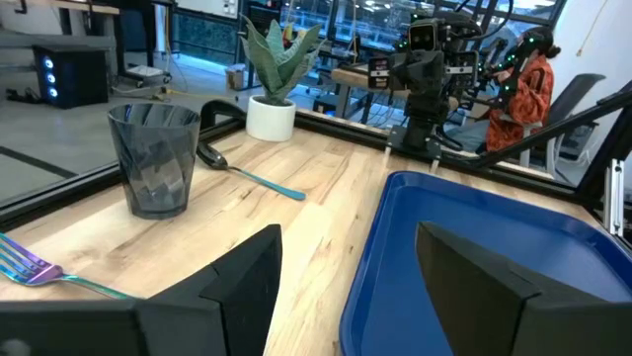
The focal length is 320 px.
Query: Tapping the cup on its left edge sends it which way, toward the centre or away from the centre of the image?
Result: Toward the centre
Query: Seen from the camera, would moving leftward make the gripper's sideways miss of the cup worse?
Result: No
